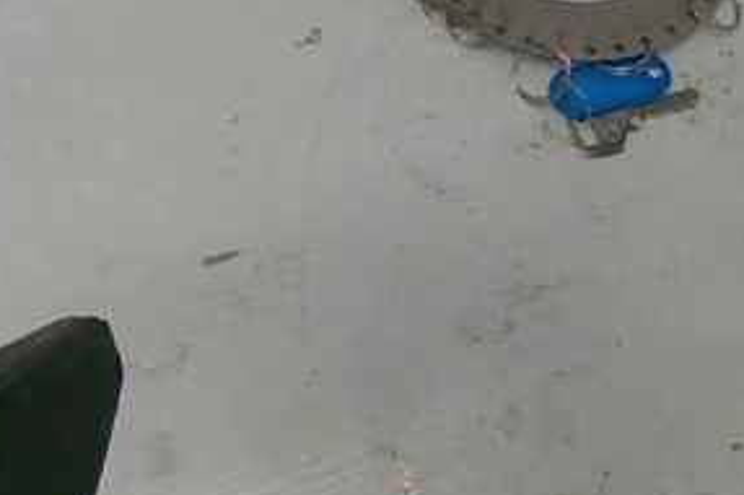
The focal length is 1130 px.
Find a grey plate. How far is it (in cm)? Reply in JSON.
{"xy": [636, 22], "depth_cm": 43.1}
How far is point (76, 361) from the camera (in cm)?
13.4
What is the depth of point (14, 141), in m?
0.39
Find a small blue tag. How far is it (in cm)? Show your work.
Pixel: (605, 86)
Edge pixels: (554, 98), (671, 72)
Size in the image = √((671 - 554)² + (98 - 72)²) = 120 px
Actual size ≈ 4.8 cm
Depth = focal length × actual size / size in the image = 1130 × 4.8 / 120 = 45.2 cm
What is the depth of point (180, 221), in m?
0.39
